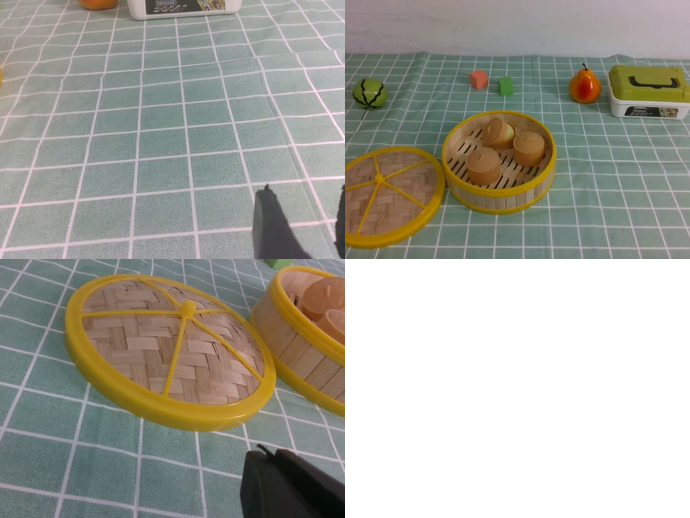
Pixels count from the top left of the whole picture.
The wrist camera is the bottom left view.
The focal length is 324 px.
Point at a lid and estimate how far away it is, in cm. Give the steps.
Position in the image: (170, 349)
Endpoints: (66, 312), (272, 394)
Span in the image = √((272 - 66)² + (394 - 312)²) = 222 px
Real span ≈ 20.9 cm
Depth = focal length · real span / span in the image = 324 · 20.9 / 222 = 30.5 cm
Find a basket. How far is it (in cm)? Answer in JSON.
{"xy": [313, 345], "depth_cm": 32.3}
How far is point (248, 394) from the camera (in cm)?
29.6
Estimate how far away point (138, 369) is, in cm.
26.9
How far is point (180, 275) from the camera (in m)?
0.462
